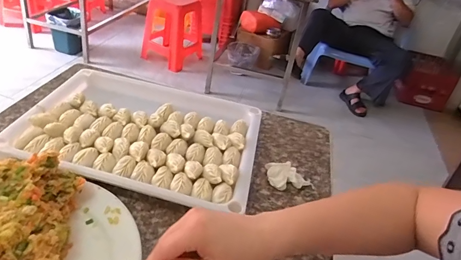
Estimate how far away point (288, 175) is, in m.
0.535
